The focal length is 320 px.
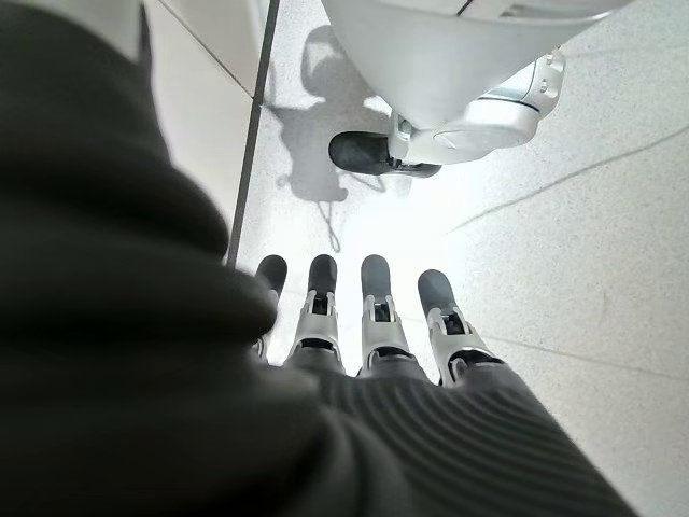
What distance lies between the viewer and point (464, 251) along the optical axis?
20.04 inches

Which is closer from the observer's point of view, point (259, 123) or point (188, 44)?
point (188, 44)

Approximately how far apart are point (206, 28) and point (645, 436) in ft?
2.794

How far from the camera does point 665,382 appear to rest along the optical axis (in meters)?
0.488

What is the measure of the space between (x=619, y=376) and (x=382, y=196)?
467 mm

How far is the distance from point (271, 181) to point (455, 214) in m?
0.306

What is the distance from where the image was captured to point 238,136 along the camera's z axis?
46.3 cm

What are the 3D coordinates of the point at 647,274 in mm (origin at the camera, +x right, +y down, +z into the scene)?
(498, 22, 479)

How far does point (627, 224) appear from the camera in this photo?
47.7cm

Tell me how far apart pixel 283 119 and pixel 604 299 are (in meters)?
0.579

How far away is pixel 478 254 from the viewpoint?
50.5 centimetres

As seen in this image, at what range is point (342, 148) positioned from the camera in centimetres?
51.0

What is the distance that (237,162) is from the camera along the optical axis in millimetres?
480

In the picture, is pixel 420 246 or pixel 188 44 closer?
pixel 188 44

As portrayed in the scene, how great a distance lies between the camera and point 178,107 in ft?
1.046

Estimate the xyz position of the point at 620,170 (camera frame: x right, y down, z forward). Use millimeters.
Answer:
(450, -133, 473)

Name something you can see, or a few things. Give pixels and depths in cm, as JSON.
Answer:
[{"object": "floor", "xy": [581, 249], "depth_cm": 48.6}]
